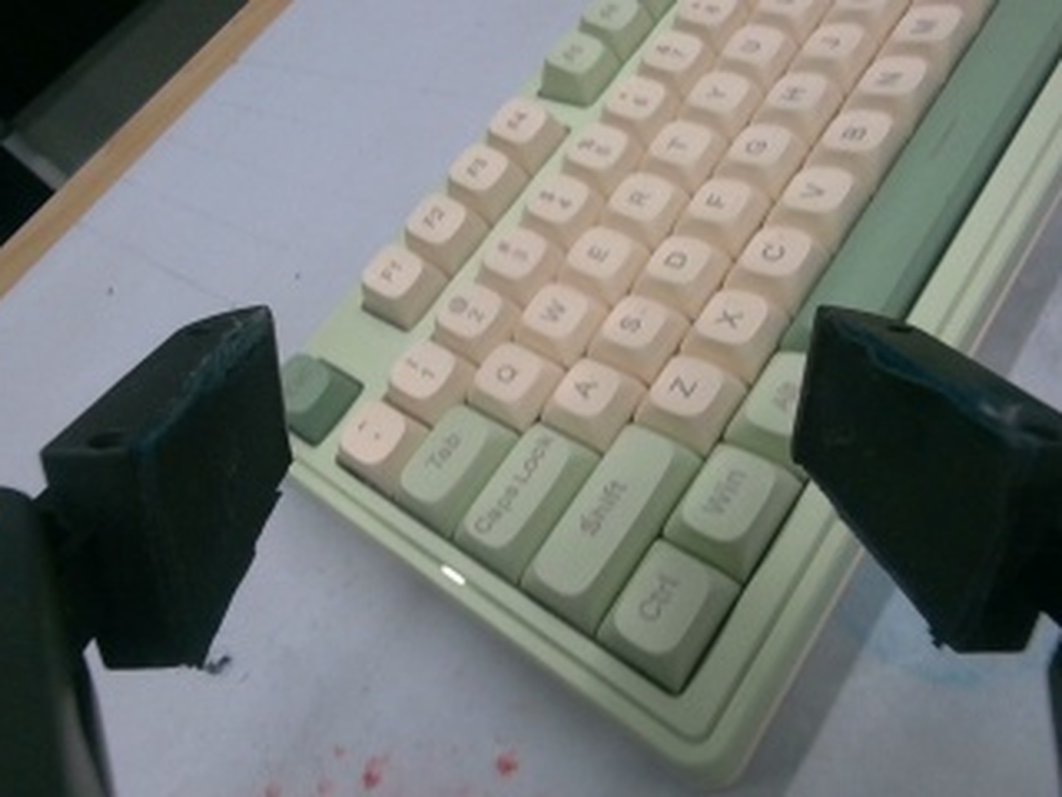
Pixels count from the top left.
**If the image is rotated 180 degrees, which side of the Ctrl key at pixel (672, 606) does the green space bar end up on: right or left?**
left

**In top-left-origin pixel coordinates, is the y of the green space bar minus the y of the Ctrl key at pixel (672, 606) positive or negative?**
negative

**With x set to the Ctrl key at pixel (672, 606)'s center column, would img[:, x:] contain the green space bar's center?**
yes

